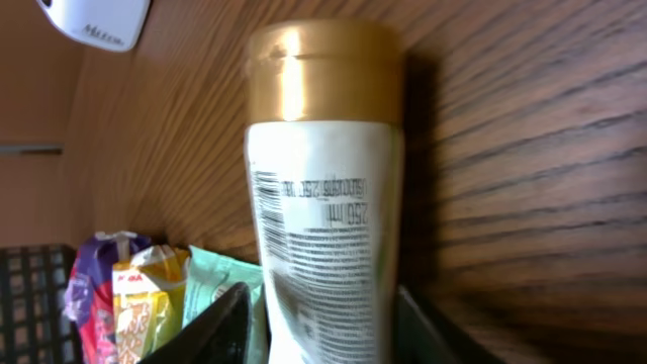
### Going 0.02 metres along the direction the fingers point: short of the barcode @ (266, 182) still? Return a boolean.
false

### Which way, and how far, should the hand shift sideways to be centered on the packet @ (216, 271), in meters? No need to be exact.
left: 0.06 metres

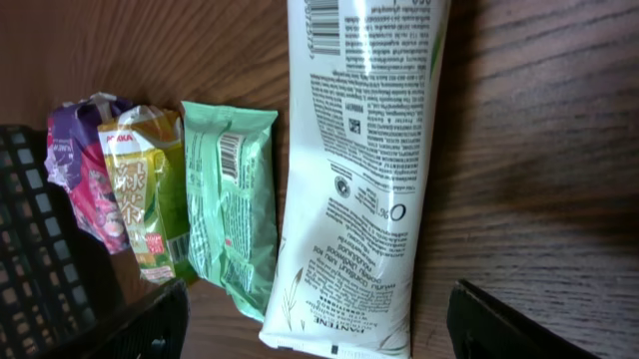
### Going 0.011 metres along the direction the fingers point: short of the barcode @ (322, 31) still? Return a boolean.
true

### Which way, and how far, should the hand shift sideways to be centered on the packet @ (227, 131), in meters? No need to be exact.
left: 0.05 metres

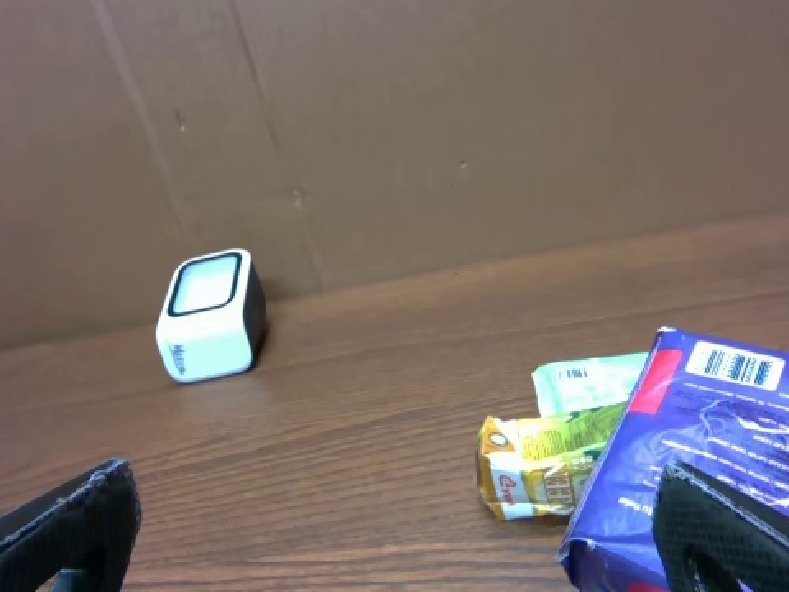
### Going 0.2 metres along the direction the fingers point: short of the white barcode @ (732, 364) still? Return a boolean.
false

### Which way, and how far, should the hand shift sideways to be centered on the white barcode @ (732, 364), in meters? No need to be exact.
right: 0.14 metres

